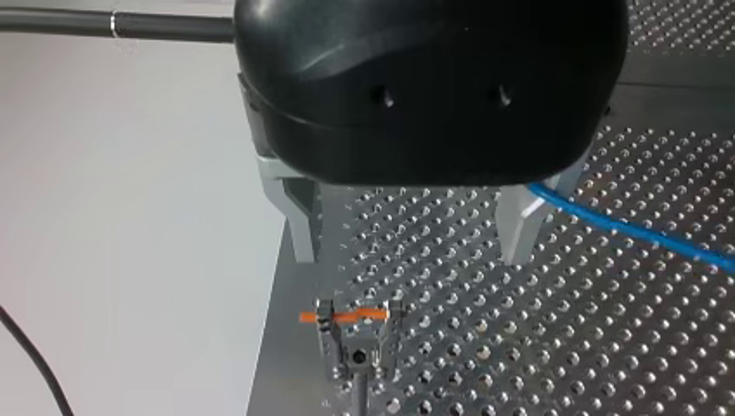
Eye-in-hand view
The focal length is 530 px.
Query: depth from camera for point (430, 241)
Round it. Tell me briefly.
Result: Point (430, 241) appears at a camera distance of 41 cm.
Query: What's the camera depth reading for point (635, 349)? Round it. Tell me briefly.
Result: Point (635, 349) has a depth from the camera of 36 cm.
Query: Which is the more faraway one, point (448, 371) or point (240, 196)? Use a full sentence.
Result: When point (448, 371) and point (240, 196) are compared by camera distance, the farther is point (240, 196).
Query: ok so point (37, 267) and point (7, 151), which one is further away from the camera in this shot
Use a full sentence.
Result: Between point (37, 267) and point (7, 151), the greater distance from the camera belongs to point (7, 151).
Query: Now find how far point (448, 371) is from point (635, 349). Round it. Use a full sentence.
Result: Measured point to point, point (635, 349) and point (448, 371) are 13 cm apart.
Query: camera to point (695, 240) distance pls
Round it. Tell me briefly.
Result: The image puts point (695, 240) at a depth of 42 cm.
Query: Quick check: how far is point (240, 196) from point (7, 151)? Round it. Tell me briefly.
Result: The distance from point (240, 196) to point (7, 151) is 23 cm.
